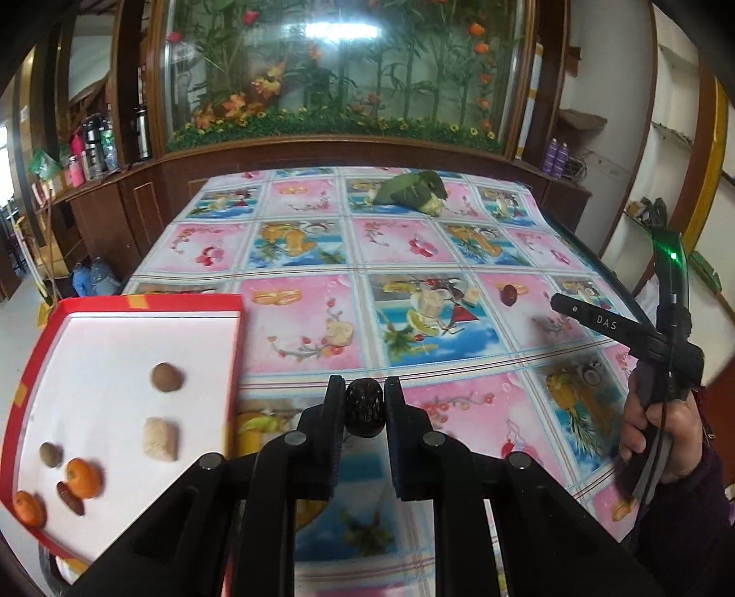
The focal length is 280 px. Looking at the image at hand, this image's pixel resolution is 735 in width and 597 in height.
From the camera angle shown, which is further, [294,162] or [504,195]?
[294,162]

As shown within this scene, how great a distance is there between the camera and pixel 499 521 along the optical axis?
0.171 ft

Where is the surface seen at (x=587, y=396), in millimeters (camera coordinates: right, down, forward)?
(237, 91, 222)

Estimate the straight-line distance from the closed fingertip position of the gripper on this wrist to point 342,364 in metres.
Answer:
0.111

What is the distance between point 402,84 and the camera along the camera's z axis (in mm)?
1031

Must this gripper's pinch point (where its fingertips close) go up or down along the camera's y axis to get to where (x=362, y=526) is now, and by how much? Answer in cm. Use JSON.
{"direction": "down", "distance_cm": 10.4}

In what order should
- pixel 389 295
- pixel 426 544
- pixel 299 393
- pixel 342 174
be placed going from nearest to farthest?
pixel 426 544 < pixel 299 393 < pixel 389 295 < pixel 342 174

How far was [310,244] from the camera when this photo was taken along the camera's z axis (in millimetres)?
373

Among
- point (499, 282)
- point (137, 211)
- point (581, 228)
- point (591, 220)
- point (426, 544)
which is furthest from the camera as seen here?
point (581, 228)

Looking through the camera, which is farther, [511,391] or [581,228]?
[581,228]

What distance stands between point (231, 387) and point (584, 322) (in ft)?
0.908

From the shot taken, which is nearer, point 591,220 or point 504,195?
point 504,195

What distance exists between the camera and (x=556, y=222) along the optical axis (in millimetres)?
556

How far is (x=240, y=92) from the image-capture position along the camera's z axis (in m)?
0.901

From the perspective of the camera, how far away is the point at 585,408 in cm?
21.1

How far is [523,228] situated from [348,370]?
49.0cm

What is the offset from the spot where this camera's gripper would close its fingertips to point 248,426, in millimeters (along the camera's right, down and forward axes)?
(-87, 53, 58)

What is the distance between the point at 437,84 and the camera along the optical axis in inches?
40.96

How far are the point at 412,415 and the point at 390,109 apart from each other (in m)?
1.441

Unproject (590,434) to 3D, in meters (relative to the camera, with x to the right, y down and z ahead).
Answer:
(0.219, 0.120, 0.189)

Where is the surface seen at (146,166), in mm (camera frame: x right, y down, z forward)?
(-1054, -696, 930)

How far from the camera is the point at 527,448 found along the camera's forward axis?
186 millimetres

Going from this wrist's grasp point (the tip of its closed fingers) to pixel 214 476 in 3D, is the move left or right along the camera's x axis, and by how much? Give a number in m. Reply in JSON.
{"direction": "left", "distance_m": 0.038}

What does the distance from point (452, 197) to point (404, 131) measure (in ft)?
2.919

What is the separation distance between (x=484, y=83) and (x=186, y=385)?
66.53 inches

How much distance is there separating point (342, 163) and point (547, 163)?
1141 mm

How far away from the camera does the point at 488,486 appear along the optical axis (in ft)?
0.197
